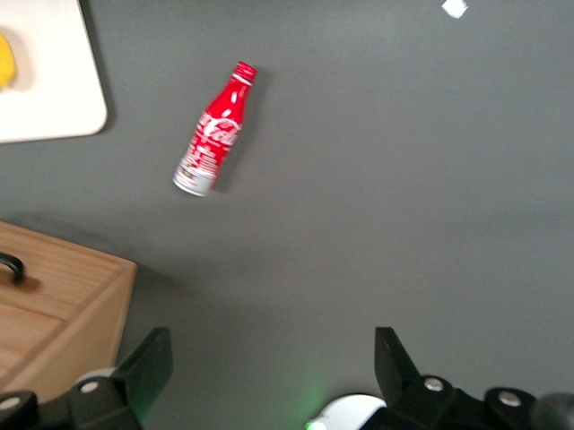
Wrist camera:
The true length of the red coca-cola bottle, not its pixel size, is 18.6 cm.
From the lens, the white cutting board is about 47.3 cm away.
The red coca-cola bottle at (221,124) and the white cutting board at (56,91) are 24.2 cm apart.
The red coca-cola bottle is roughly 5.3 cm across.
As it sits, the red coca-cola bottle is 5.2 cm tall.
